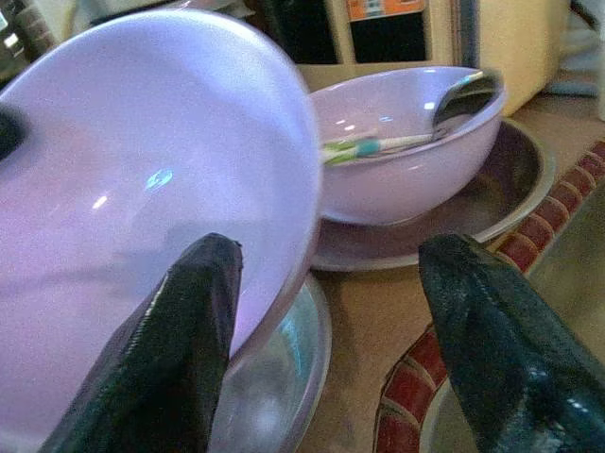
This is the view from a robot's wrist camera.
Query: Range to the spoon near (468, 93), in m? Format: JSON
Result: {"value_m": 0.225}
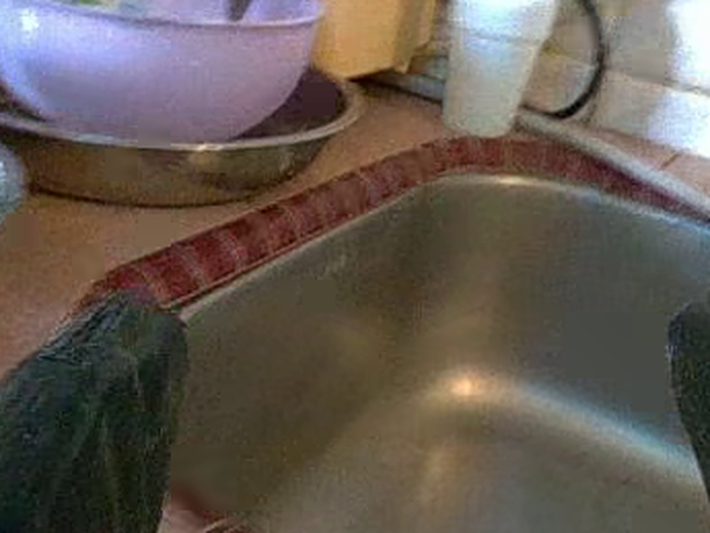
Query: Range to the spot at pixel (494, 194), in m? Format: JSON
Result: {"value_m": 0.434}
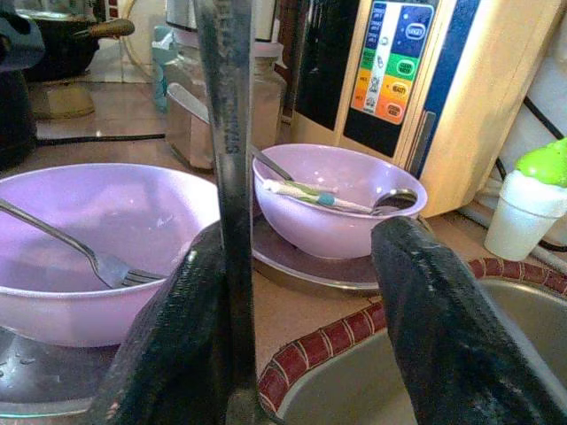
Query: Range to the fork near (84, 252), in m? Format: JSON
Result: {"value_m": 0.219}
